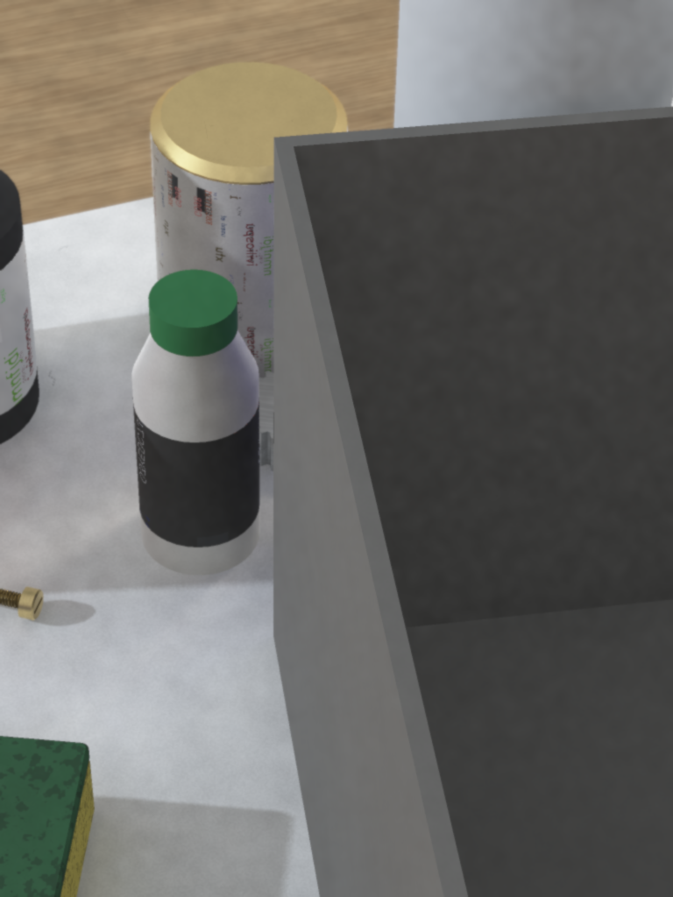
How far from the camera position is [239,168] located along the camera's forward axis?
81.2 cm

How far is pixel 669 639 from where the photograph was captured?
79.6 cm

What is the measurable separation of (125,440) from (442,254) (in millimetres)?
228

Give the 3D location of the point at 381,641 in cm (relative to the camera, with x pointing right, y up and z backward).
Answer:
(1.0, -4.5, -51.7)

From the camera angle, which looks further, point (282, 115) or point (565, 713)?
point (282, 115)

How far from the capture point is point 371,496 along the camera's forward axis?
0.541 metres

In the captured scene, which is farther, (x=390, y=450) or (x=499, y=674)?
(x=499, y=674)

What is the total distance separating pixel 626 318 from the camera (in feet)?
2.322

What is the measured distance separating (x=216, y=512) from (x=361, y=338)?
4.94 inches

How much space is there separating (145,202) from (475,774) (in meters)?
0.334

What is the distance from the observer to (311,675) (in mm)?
680

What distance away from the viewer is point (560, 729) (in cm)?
76.6

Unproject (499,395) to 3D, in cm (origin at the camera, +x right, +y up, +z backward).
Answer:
(5.3, 1.7, -72.3)

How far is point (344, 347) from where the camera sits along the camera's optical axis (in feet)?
2.290

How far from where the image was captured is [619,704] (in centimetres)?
77.5

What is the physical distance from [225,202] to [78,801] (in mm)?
235

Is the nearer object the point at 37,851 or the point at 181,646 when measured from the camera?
the point at 37,851
